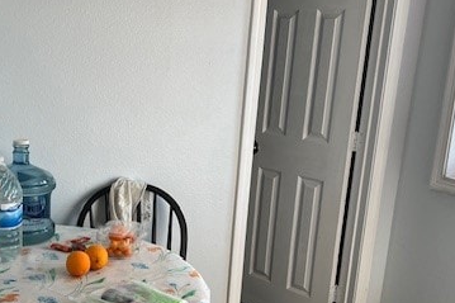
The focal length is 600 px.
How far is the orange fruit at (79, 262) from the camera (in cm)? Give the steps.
Endpoints: (78, 250), (78, 278)
Real span ≈ 7.3 cm
Apparent span = 278 − 250 = 28 px
Distance = focal length × real span ÷ apparent span = 600 × 7.3 ÷ 28 = 156.4 cm
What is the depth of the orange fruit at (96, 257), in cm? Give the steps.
Endpoints: (97, 243), (97, 270)
Real span ≈ 7.4 cm
Apparent span = 270 − 243 = 27 px
Distance = focal length × real span ÷ apparent span = 600 × 7.4 ÷ 27 = 164.4 cm
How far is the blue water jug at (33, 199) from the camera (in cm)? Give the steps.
Endpoints: (26, 140), (43, 242)
Real span ≈ 35.1 cm
Apparent span = √((43 − 26)² + (242 − 140)²) = 103 px
Distance = focal length × real span ÷ apparent span = 600 × 35.1 ÷ 103 = 204.5 cm
